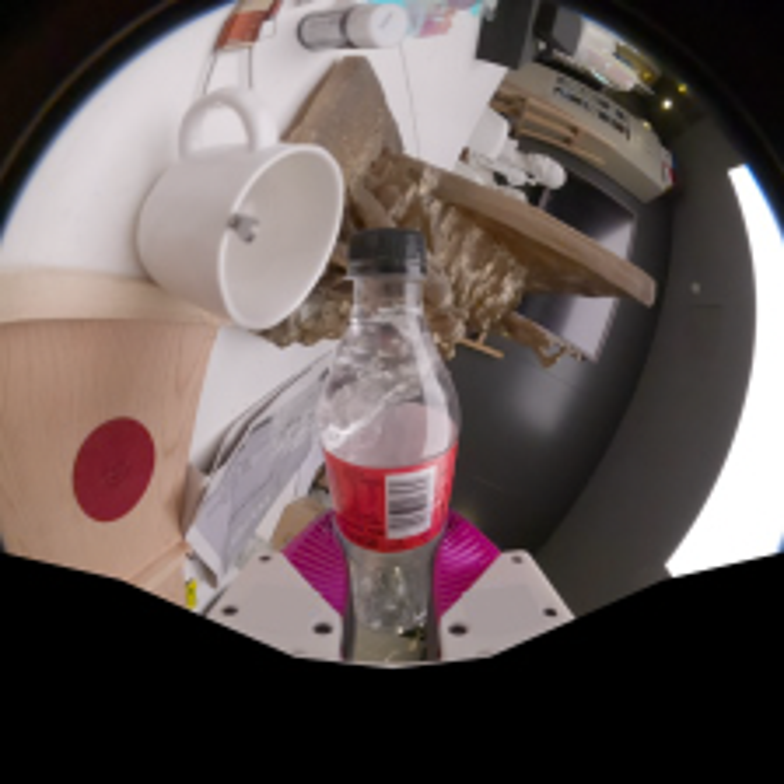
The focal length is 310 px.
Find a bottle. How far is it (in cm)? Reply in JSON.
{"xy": [386, 414], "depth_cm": 8.6}
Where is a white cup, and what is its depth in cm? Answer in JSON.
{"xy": [222, 204], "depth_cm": 7.5}
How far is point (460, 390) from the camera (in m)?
2.256
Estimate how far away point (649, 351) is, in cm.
198.1
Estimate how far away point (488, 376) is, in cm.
221.2
